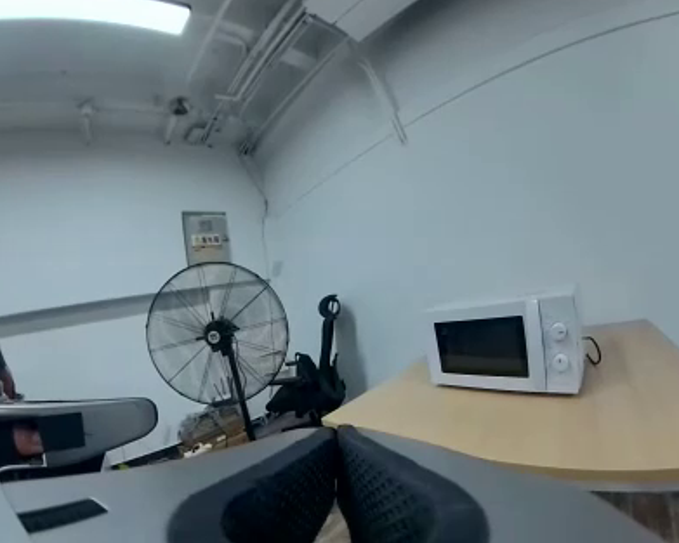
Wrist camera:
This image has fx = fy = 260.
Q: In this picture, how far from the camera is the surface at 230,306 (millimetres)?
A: about 1540 millimetres
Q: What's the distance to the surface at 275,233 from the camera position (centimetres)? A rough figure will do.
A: about 316 centimetres
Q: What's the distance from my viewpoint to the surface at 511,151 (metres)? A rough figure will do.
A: about 1.40 metres
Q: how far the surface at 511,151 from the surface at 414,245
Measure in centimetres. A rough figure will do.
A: about 90 centimetres
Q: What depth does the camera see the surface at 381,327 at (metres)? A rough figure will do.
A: about 2.17 metres
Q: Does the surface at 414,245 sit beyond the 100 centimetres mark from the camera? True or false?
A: true
